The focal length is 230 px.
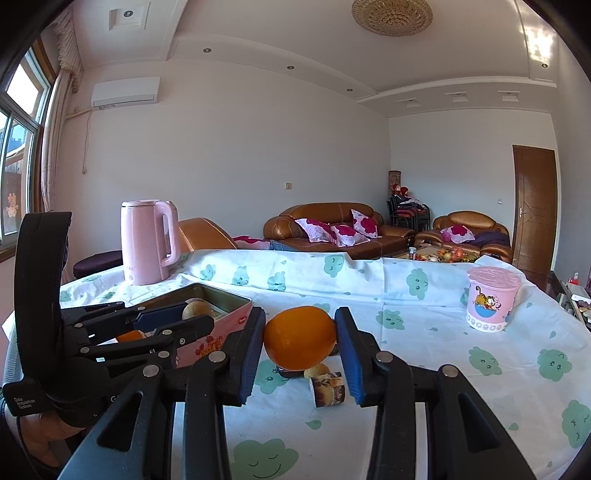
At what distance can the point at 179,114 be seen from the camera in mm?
1911

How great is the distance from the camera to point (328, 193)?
3.28 meters

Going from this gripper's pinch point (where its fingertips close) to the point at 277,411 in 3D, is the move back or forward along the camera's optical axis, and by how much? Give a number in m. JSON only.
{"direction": "forward", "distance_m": 0.050}

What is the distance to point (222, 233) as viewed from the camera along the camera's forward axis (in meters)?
1.34

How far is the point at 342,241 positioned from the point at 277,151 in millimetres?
1423

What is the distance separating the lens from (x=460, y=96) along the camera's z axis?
89.55 inches

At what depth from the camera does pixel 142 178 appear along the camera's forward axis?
183.1cm

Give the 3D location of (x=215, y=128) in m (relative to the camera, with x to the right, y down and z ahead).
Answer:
(-0.954, -1.443, 2.190)

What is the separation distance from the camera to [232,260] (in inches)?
20.98

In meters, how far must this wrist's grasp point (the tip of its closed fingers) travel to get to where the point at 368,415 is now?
0.14

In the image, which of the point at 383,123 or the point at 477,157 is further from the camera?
the point at 383,123

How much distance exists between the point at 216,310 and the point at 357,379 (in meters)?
0.35

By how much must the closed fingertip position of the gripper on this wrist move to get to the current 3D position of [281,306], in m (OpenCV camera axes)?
(-0.031, 0.057, 0.269)

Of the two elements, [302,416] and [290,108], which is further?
[290,108]

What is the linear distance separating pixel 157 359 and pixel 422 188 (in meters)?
4.55

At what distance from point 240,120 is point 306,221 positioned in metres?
1.49

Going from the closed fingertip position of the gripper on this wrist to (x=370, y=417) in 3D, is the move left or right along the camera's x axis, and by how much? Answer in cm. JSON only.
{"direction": "right", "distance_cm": 6.6}

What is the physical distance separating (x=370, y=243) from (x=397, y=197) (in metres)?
1.64

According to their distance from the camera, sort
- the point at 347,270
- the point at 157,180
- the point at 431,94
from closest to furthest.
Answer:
the point at 347,270
the point at 157,180
the point at 431,94

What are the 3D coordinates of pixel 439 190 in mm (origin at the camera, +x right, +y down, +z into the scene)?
(2574, -1166, 3435)

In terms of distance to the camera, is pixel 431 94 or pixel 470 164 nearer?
pixel 431 94

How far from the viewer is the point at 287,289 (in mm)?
467

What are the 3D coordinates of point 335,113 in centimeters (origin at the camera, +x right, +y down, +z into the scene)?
(60.3, -229.8, 316.6)

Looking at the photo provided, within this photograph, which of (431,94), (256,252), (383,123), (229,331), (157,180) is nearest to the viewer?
(229,331)

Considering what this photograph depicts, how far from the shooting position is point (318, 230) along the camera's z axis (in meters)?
2.43

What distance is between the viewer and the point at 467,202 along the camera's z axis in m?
3.04

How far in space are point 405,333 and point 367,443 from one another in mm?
190
